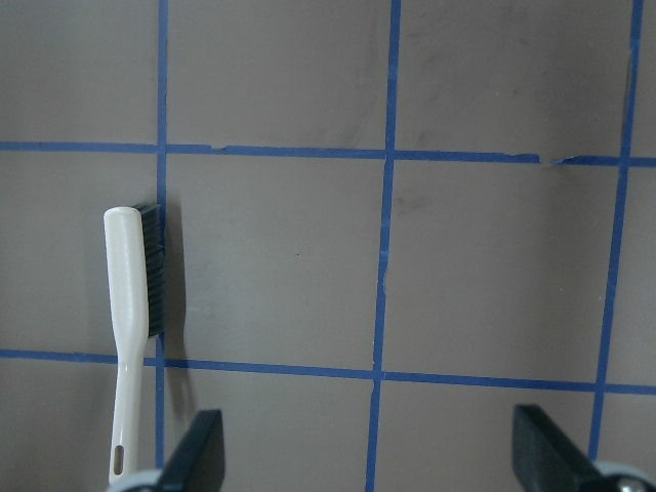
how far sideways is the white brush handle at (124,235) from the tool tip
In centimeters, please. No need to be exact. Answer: Left: 22 centimeters.
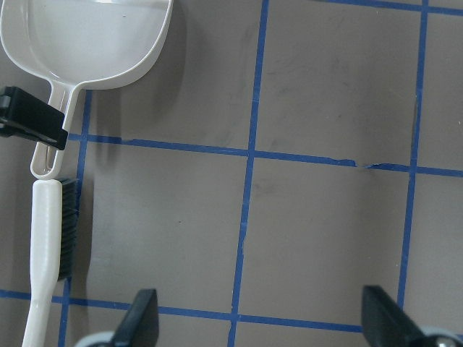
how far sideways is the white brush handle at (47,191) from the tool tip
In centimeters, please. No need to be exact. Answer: Left: 25 centimeters.
